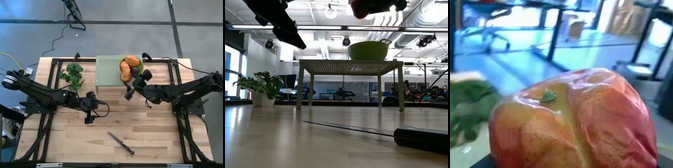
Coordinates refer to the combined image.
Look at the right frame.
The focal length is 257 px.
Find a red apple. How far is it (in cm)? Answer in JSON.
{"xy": [573, 154], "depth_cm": 7.5}
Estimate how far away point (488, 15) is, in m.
3.434
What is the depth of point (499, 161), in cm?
8.2
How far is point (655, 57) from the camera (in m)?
3.588
